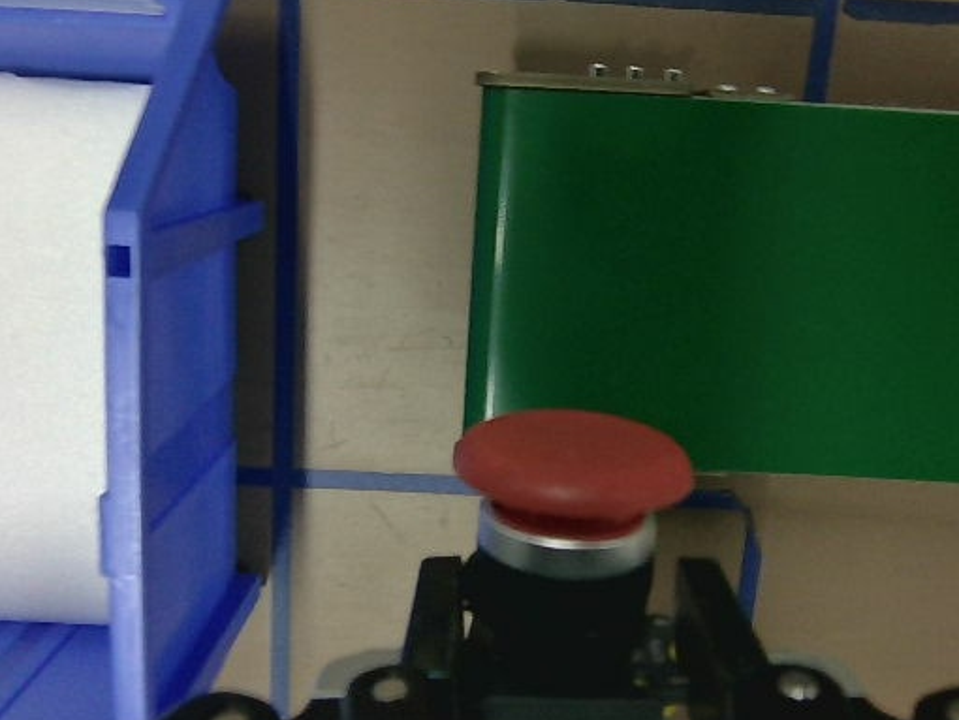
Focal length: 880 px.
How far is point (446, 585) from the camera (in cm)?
14.9
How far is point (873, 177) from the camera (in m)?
0.34
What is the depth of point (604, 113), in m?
0.34
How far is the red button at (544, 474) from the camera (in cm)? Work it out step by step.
Real size ≈ 4.1 cm
Endpoints: (459, 474), (691, 474)
Size in the image = 691 - 459 = 232 px
Distance from the camera = focal length × real size / size in the image = 880 × 4.1 / 232 = 15.6 cm
